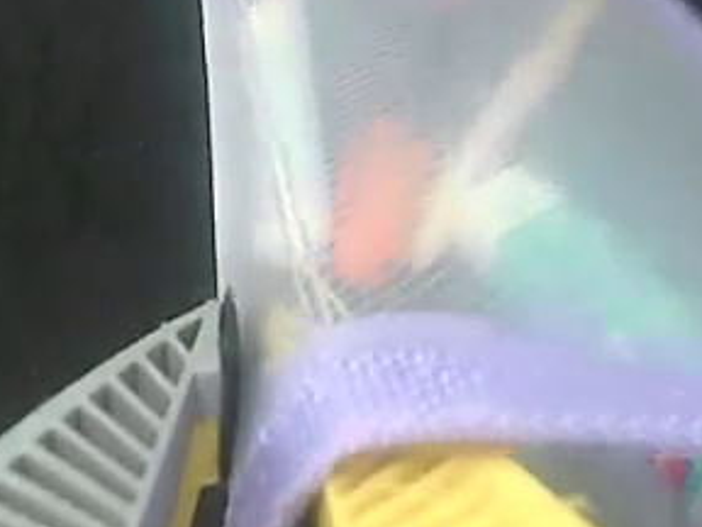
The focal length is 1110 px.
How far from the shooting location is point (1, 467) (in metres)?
0.099

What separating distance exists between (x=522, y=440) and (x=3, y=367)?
20.2cm

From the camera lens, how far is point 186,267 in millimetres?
285

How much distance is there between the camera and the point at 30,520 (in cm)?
9.5

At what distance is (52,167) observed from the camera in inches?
11.16

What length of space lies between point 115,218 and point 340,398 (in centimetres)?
19.0

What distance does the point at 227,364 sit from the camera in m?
0.126

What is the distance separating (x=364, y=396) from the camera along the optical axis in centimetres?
10.4

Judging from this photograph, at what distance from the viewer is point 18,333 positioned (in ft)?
0.914

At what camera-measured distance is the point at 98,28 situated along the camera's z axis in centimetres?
28.9

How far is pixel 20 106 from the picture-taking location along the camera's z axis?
0.285 m

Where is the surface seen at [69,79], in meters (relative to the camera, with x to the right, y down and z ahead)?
(-0.074, -0.048, 0.286)

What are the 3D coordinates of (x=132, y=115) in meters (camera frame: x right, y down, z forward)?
(-0.057, -0.038, 0.287)

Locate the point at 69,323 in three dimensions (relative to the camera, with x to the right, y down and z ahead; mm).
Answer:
(-71, 15, 280)

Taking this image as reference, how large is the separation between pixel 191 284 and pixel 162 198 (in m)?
0.023
